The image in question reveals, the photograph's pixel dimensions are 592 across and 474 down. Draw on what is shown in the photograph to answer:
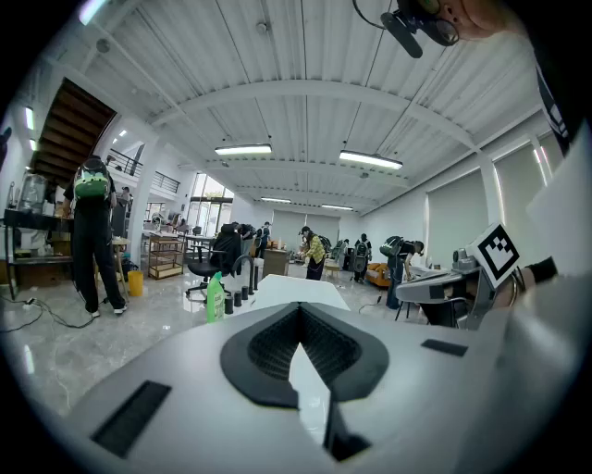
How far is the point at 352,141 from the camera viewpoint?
213.8cm

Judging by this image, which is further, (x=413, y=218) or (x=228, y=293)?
(x=413, y=218)

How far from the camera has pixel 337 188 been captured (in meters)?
4.267

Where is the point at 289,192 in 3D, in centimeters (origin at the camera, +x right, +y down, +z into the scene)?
(-25.5, -153.3, 485.0)

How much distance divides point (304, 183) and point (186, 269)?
402.3 centimetres

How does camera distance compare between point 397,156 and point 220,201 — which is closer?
point 397,156

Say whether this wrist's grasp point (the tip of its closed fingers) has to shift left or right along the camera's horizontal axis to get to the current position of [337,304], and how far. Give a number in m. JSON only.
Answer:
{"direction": "right", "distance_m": 0.299}

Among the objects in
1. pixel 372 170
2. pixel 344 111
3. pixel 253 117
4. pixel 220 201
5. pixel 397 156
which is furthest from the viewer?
pixel 220 201

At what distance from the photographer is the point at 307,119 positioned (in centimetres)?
182.8

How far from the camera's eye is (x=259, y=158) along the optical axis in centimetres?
310.7

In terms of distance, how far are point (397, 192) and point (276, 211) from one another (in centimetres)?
400.1

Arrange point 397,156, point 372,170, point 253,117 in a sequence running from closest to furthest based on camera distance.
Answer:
point 253,117 → point 397,156 → point 372,170

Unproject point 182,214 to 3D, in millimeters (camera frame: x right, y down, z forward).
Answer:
(-4246, -766, 4302)

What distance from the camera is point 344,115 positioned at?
5.323ft

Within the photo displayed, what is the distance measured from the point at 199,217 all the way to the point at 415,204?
22.490 ft

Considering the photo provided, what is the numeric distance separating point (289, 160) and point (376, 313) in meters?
3.601

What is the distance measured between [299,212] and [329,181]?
1.572m

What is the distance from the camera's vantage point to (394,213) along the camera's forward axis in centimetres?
382.0

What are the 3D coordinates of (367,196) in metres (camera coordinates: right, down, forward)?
(2.448, -1.328, 4.452)

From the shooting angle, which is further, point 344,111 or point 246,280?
point 246,280

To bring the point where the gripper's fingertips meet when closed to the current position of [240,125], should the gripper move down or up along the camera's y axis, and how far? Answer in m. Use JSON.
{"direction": "up", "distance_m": 2.009}

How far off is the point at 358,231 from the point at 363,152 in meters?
3.170

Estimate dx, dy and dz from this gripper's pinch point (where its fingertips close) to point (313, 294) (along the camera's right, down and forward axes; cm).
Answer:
(13.1, 47.0, 104.4)

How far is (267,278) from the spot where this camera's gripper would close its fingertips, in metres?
1.412

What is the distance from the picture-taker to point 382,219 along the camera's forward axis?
4.453m

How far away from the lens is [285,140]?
237.7 cm

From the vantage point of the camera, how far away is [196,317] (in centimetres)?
123.1
